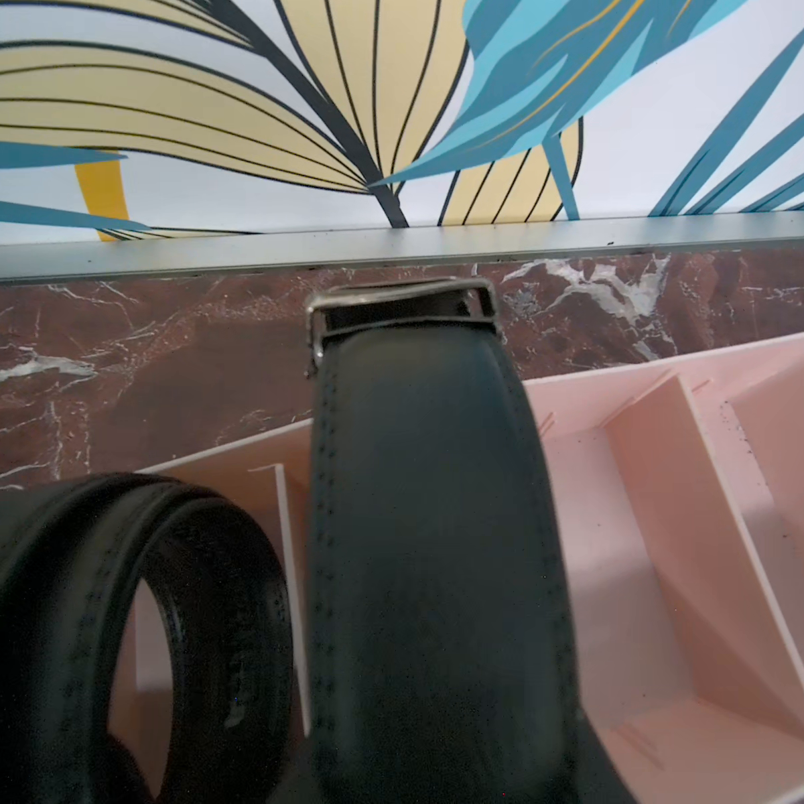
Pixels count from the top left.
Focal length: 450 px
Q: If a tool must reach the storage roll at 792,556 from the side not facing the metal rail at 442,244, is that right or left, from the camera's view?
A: right
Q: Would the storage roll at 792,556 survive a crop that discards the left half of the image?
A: yes
